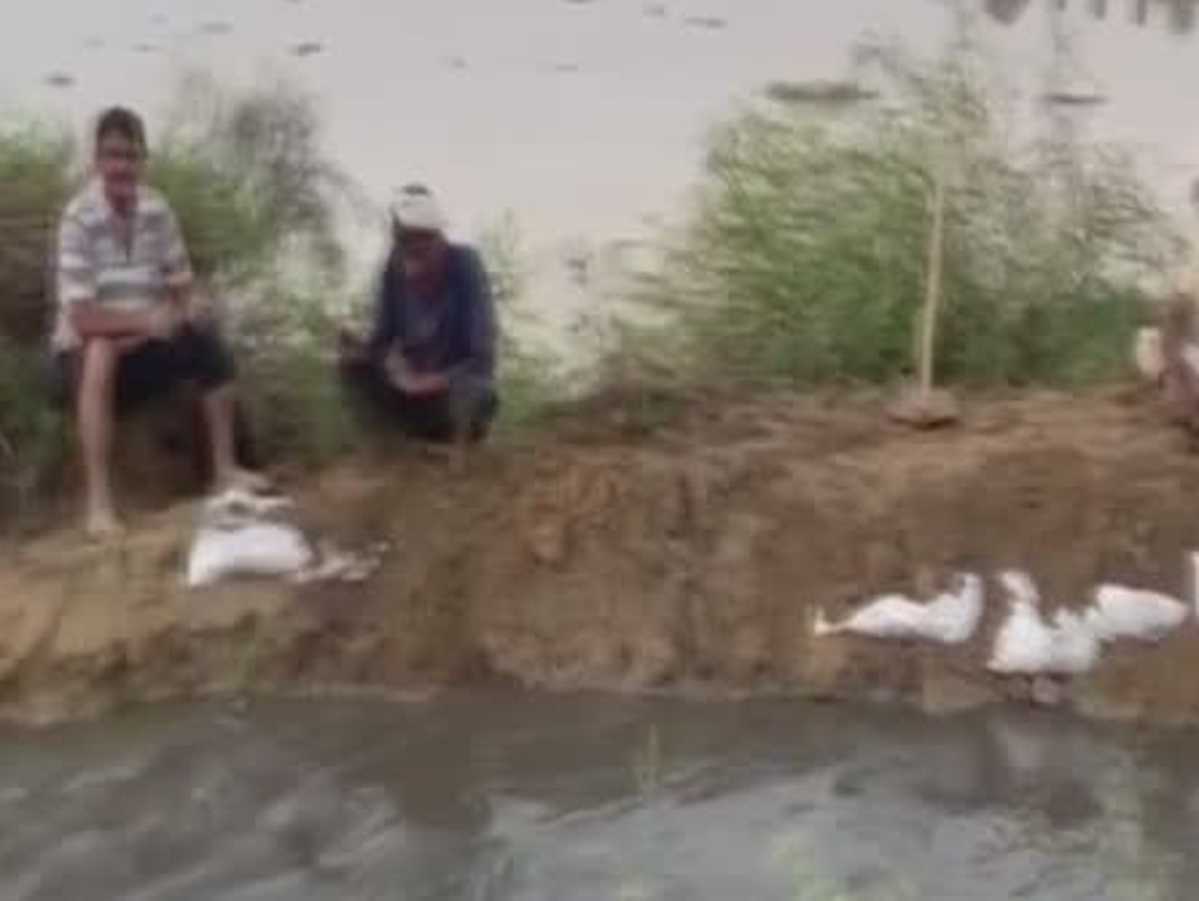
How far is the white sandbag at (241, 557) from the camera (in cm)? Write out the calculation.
Endpoints: (185, 566), (313, 552)
Actual size ~ 37.0 cm
Size in the image = sqrt((313 - 185)**2 + (566 - 552)**2) = 129 px
Focal length ~ 2650 px
Depth = focal length * actual size / size in the image = 2650 * 37.0 / 129 = 760.1 cm
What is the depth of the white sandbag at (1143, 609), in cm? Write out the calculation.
Endpoints: (1088, 604), (1186, 621)
Actual size ~ 27.7 cm
Size in the image = sqrt((1186 - 1088)**2 + (621 - 604)**2) = 99 px
Depth = focal length * actual size / size in the image = 2650 * 27.7 / 99 = 741.5 cm
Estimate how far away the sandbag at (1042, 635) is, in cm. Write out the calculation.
Endpoints: (991, 646), (1101, 646)
Actual size ~ 30.9 cm
Size in the image = 1101 - 991 = 110 px
Depth = focal length * actual size / size in the image = 2650 * 30.9 / 110 = 744.4 cm
